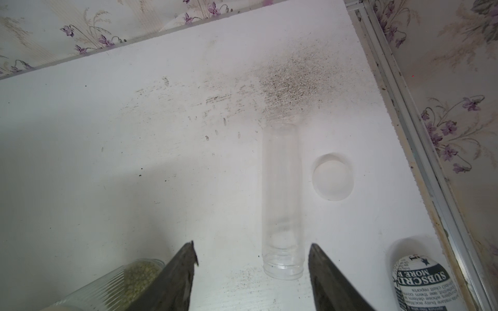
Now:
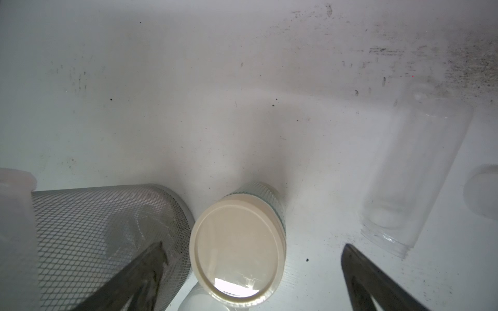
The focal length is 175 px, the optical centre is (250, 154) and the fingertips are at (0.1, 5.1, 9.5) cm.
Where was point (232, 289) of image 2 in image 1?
out of view
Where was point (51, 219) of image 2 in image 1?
out of view
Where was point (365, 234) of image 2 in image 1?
[262, 264]
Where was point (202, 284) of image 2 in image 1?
out of view
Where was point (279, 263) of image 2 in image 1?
out of view
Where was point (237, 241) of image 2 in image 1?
out of view
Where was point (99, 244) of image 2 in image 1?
out of view
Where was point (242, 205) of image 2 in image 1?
out of view
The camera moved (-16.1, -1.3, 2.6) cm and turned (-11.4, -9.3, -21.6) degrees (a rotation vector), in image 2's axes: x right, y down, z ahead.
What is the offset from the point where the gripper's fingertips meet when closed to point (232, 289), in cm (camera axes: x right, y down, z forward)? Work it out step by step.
Match in image 1: out of view, so can't triangulate
Depth by eye ≈ 14.0 cm
Right of the camera ≈ -1.5 cm
Down from the camera ≈ 10.2 cm
Offset = (right, down, depth) − fingertips = (-1.5, 10.2, 14.0) − (0.1, 5.1, 9.5) = (-1.6, 5.1, 4.5) cm
Would closing now pinch that exact spot? no
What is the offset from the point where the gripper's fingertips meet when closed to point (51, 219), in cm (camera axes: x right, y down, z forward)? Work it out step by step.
Match in image 1: out of view, so can't triangulate
Depth by eye ≈ 14.5 cm
Right of the camera ≈ -16.6 cm
Down from the camera ≈ 5.1 cm
Offset = (right, down, depth) − fingertips = (-16.6, 5.1, 14.5) − (0.1, 5.1, 9.5) = (-16.7, 0.0, 5.0) cm
Would closing now pinch that exact spot? no
